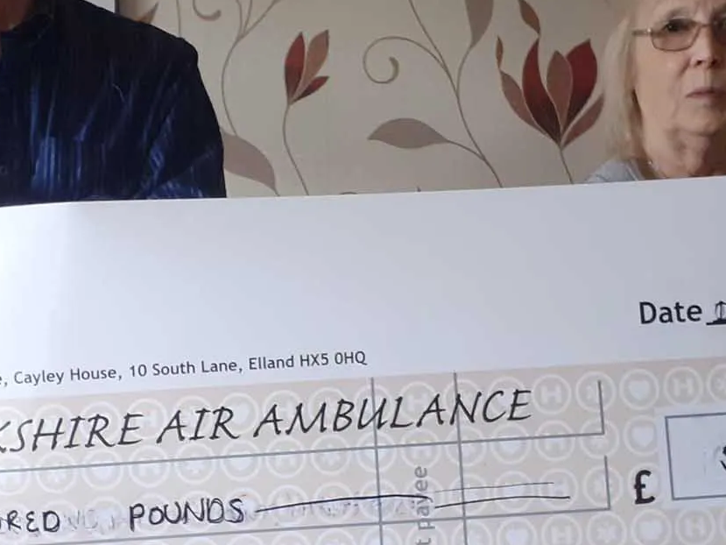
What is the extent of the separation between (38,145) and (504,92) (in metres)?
0.90

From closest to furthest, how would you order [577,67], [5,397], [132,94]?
[5,397]
[132,94]
[577,67]

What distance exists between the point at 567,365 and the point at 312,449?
0.73 feet

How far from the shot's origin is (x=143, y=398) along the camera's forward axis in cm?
89

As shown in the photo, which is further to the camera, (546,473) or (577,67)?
(577,67)

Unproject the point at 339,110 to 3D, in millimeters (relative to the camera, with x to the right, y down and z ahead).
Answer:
(-37, -241, 1673)

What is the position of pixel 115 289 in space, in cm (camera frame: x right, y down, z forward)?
(-20, 1, 89)

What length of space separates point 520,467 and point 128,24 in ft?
1.80

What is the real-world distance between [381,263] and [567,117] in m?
0.91

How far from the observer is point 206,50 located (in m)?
1.64

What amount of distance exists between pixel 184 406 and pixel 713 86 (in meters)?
0.63

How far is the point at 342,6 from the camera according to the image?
1668 mm

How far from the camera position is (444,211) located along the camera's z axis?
93cm

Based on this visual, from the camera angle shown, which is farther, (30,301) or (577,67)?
(577,67)

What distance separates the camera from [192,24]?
5.35 ft

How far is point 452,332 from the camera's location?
921mm

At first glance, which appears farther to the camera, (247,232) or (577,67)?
(577,67)

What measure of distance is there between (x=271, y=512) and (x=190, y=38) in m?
0.92

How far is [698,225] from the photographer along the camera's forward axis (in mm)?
946

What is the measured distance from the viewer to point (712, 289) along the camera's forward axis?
3.09ft

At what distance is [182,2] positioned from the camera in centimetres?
162

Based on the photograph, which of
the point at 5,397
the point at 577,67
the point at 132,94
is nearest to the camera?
the point at 5,397

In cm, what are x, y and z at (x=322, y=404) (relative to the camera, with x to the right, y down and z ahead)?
(-3, 11, 91)
